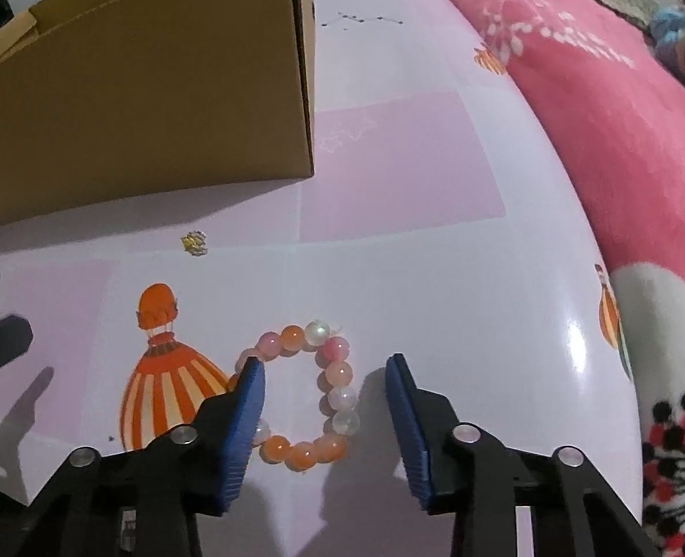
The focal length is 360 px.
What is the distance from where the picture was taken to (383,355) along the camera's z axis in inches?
5.08

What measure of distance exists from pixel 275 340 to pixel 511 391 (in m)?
0.090

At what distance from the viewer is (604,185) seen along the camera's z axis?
0.143 metres

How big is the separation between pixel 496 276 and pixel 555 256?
0.099ft

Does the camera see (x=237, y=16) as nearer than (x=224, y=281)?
Yes

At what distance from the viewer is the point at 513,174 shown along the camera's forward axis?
156 millimetres

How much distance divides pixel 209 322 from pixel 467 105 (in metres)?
0.179

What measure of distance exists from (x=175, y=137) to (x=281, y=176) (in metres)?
0.056

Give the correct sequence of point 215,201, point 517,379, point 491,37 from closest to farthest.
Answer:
point 517,379, point 215,201, point 491,37

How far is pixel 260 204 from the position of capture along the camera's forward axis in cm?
16.7

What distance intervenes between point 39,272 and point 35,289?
0.036 feet

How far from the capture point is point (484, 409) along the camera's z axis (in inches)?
4.45

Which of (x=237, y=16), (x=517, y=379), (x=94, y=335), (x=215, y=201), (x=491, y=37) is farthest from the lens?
(x=491, y=37)

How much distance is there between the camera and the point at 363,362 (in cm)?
12.8

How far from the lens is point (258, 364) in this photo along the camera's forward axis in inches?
4.43

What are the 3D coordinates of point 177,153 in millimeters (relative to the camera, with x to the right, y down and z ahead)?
(-77, -59, 148)

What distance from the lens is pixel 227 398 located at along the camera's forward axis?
0.093 m

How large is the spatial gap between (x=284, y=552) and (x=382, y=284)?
0.364 ft

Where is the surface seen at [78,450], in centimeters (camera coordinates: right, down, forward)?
(-6.3, 4.2, 6.1)

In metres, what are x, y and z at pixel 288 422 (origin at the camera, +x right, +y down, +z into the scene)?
(-0.019, 0.052, 0.121)

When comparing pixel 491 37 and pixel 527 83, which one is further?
pixel 491 37

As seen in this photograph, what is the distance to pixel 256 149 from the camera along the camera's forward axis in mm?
152

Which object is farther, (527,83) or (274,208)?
(527,83)
